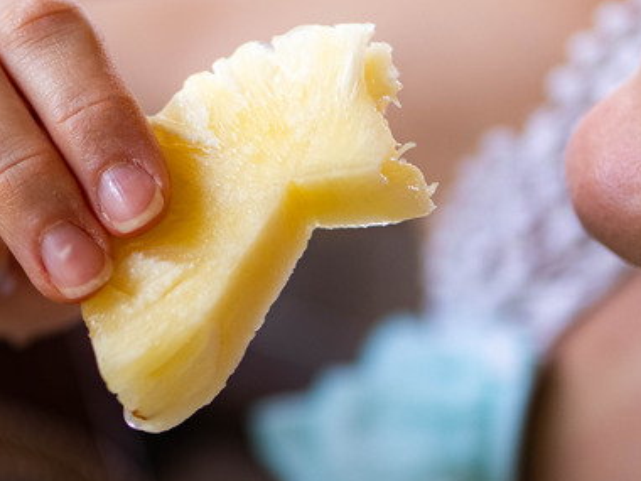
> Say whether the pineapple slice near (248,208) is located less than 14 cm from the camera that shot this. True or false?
False.
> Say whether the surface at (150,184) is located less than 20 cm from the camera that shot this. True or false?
False.
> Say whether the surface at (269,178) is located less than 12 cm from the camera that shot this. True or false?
False.
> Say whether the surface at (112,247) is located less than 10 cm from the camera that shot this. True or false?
False.
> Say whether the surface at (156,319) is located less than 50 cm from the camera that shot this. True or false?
True.
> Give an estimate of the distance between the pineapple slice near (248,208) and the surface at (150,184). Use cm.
1.9
